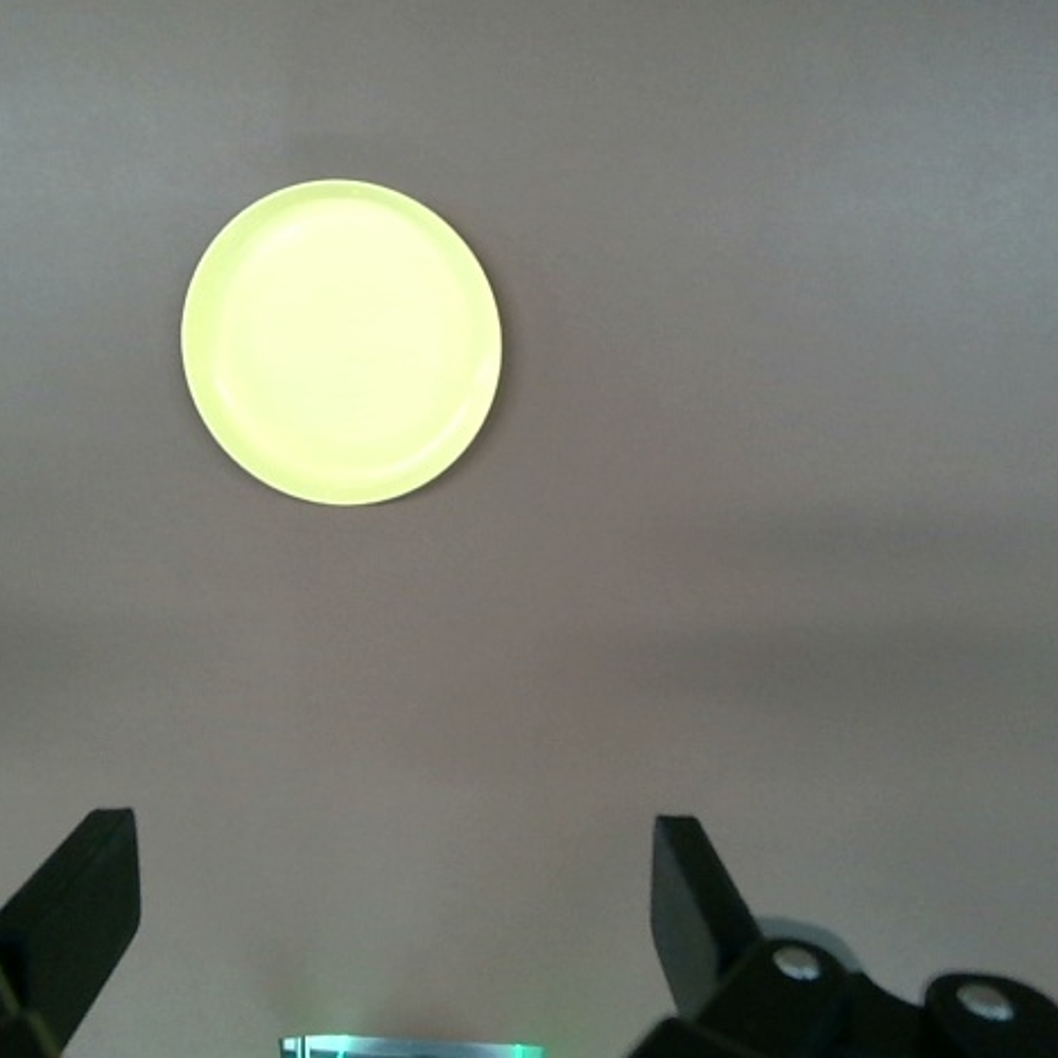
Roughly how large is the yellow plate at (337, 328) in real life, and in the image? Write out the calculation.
Real span ≈ 18.2 cm
Edge pixels: (342, 181), (342, 503)
Span in pixels = 503 - 181 = 322 px
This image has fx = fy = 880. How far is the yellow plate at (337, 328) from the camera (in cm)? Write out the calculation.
Depth = focal length · real span / span in pixels = 880 · 18.2 / 322 = 49.7 cm
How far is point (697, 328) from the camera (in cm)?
50.8
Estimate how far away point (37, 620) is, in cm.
56.4
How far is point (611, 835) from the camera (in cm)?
59.0
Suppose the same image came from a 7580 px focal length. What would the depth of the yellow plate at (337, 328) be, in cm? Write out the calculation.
Depth = focal length · real span / span in pixels = 7580 · 18.2 / 322 = 428.4 cm
